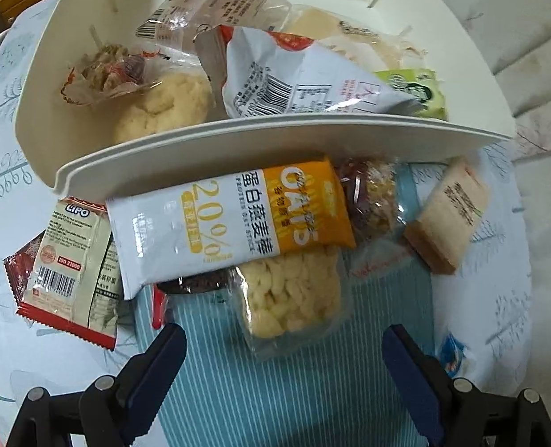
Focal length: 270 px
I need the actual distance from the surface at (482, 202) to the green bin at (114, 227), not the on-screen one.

green bin not visible

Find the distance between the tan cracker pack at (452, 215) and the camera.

approx. 0.20 meters

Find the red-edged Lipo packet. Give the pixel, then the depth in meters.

(69, 264), 0.13 meters

